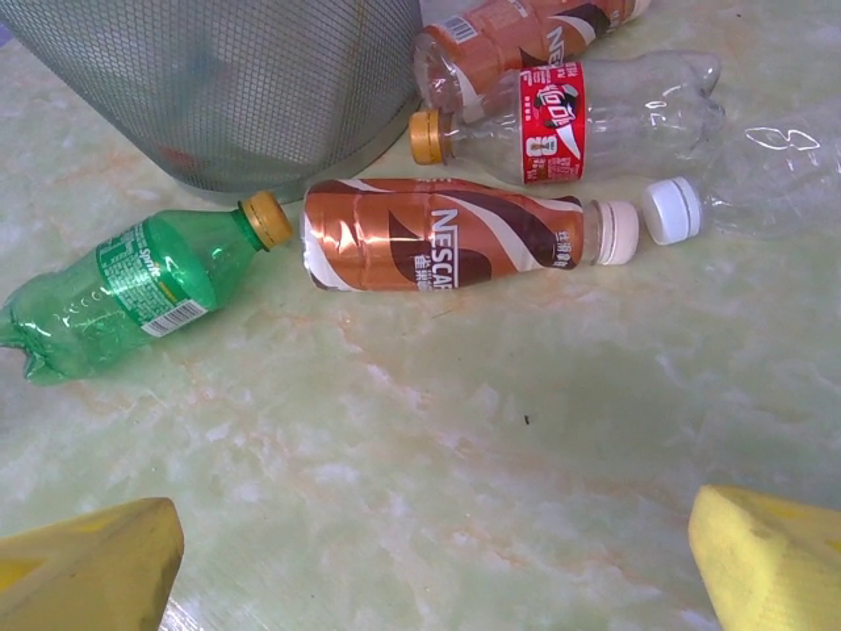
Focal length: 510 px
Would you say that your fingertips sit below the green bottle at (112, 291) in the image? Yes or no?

Yes.

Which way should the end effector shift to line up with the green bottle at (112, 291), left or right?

Left.

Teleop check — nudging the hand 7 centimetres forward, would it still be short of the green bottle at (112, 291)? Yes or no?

Yes.

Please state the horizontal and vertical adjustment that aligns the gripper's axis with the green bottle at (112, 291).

Left by 6.3 inches, down by 1.0 inches.

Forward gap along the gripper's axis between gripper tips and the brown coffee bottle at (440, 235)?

~6.5 inches.

